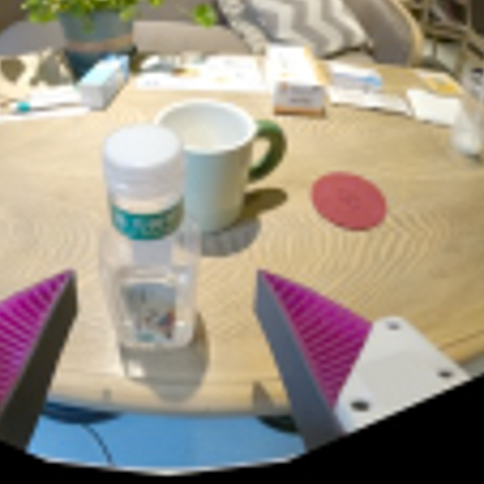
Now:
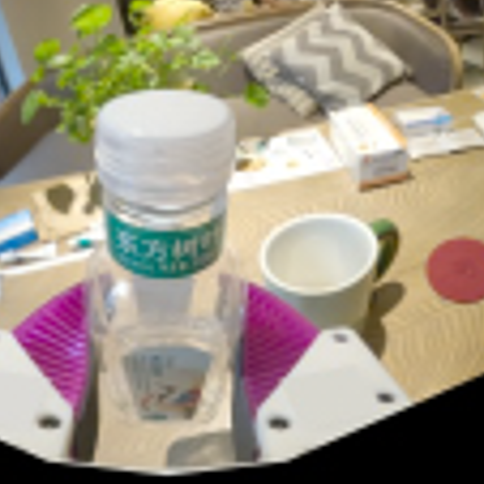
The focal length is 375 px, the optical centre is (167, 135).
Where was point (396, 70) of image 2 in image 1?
[356, 39]
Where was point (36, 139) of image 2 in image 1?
[2, 27]
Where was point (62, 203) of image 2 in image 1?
[12, 74]
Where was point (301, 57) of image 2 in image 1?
[268, 2]
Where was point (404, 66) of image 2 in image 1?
[366, 38]
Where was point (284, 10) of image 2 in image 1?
out of view
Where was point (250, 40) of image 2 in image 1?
out of view
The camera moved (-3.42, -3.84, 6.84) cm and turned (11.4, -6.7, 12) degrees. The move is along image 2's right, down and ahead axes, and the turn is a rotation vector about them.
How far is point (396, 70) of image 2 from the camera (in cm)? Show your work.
Same point in image 1: (356, 39)
Lens distortion: too large to triangulate
Estimated depth ≈ 114.7 cm
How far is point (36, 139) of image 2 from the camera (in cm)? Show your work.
Same point in image 1: (2, 27)
Lens distortion: too large to triangulate
Estimated depth ≈ 154.3 cm
